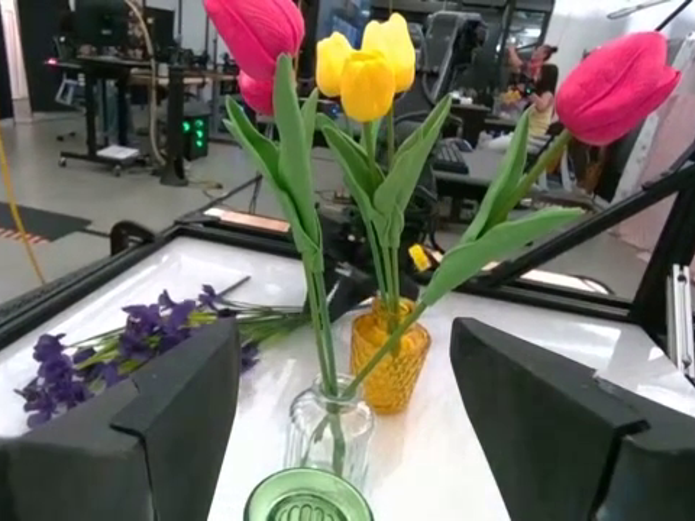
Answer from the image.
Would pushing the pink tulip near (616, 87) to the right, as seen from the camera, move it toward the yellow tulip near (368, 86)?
no

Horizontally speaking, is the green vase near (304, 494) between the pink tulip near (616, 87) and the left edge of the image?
yes

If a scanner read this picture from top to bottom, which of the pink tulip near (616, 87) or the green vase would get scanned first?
the pink tulip

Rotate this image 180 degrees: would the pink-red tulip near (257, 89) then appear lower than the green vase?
yes

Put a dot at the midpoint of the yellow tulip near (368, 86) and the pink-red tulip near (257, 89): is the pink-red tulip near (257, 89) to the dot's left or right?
left

